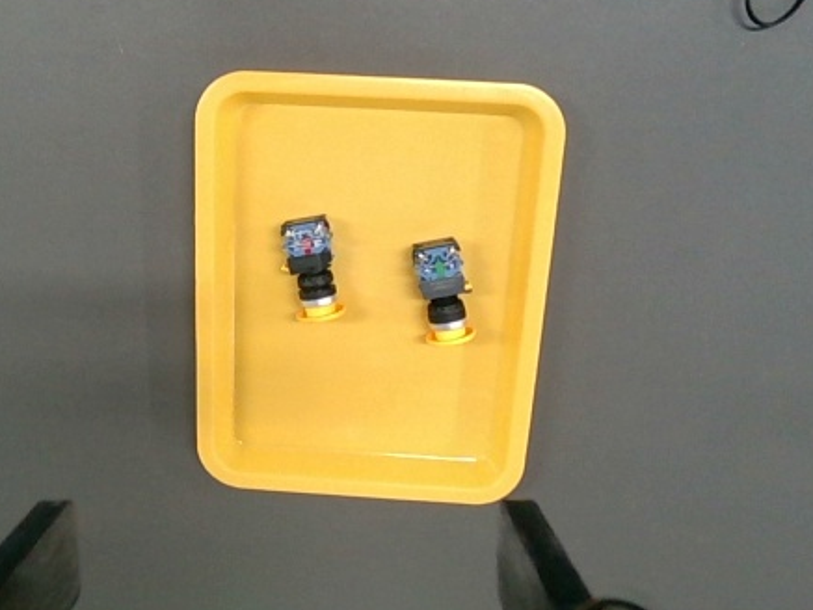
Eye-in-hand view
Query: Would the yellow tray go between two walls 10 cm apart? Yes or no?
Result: No.
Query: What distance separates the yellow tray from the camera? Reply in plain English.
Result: From the lens, the yellow tray is about 60.0 cm away.
